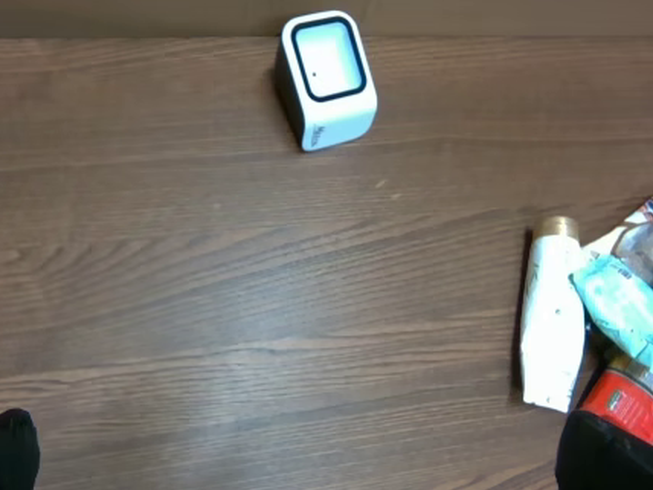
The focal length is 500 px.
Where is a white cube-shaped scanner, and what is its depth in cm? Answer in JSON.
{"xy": [322, 75], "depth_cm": 52.6}
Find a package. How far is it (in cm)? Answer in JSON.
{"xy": [647, 238], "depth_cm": 59.7}
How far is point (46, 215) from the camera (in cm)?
50.4
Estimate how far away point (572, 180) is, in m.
0.635
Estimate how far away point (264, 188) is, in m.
0.555
